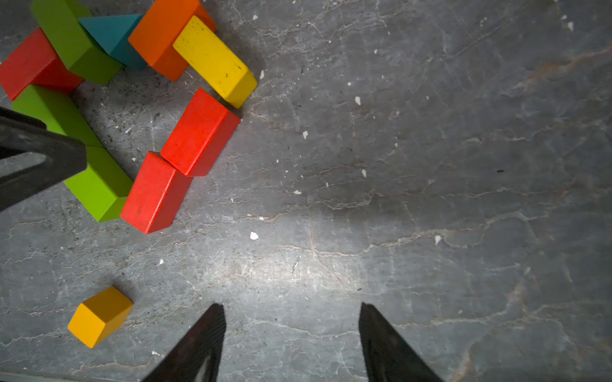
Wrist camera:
fingers to the green block at pixel x=100, y=187 forward along the approach axis ... 10.0 cm
fingertips nearer the yellow block at pixel x=209, y=56 or the red block at pixel x=207, y=125 ... the red block
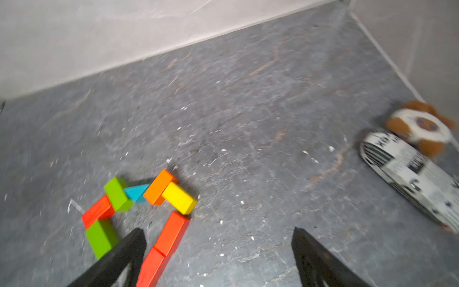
fingers to the orange block at pixel x=153, y=192 forward along the approach axis ... 17.3 cm
fingertips nearer the yellow block at pixel x=176, y=195 or the green block at pixel x=102, y=236 ... the yellow block
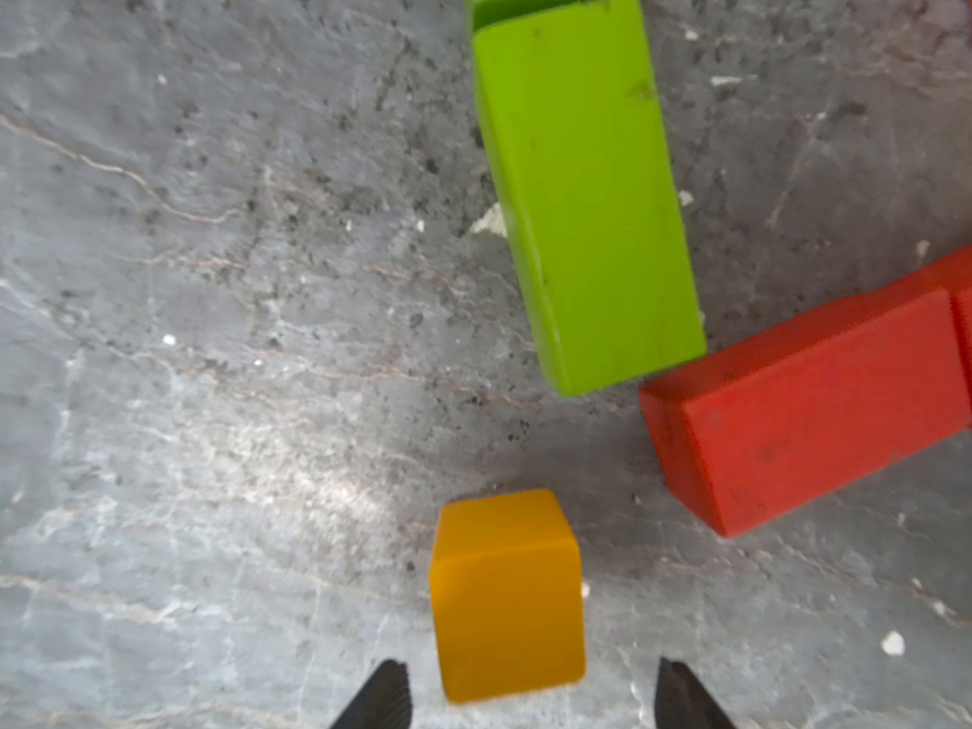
fingers to the green block at pixel x=562, y=63 forward along the approach axis ... 3.5 cm
fingertips nearer the yellow block at pixel x=504, y=562 or the red block at pixel x=807, y=406 ... the yellow block
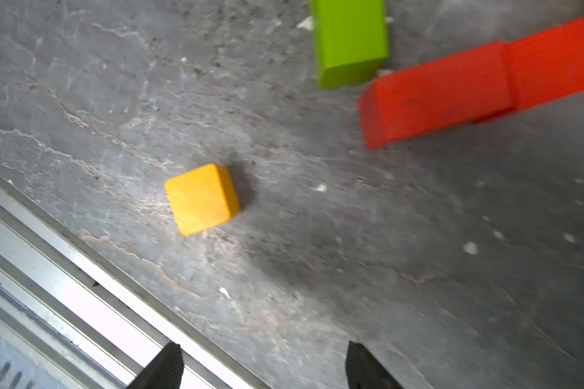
fingers to the yellow block at pixel x=200, y=192 forward along the approach axis ... 5.6 cm
